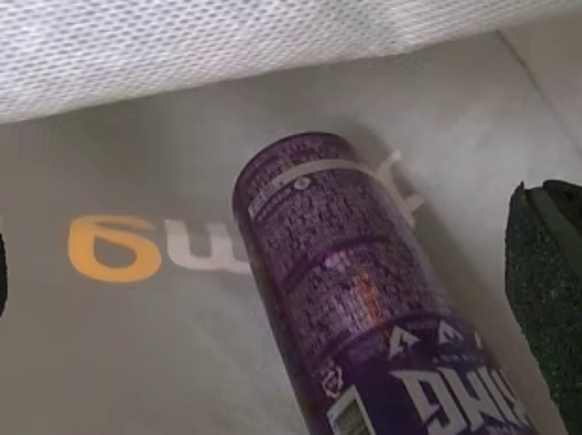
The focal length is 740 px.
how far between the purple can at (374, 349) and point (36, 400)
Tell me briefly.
distance from the purple can at (374, 349) to point (36, 400) is roughly 0.101 m
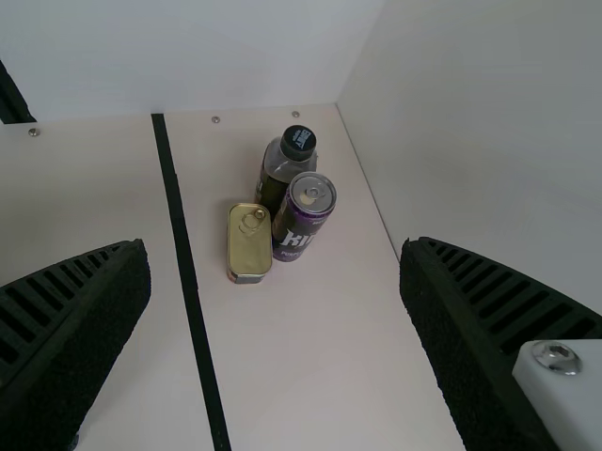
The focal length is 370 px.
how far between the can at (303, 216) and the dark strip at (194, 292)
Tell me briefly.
distance from the can at (303, 216) to the dark strip at (194, 292) is roughly 0.187 m
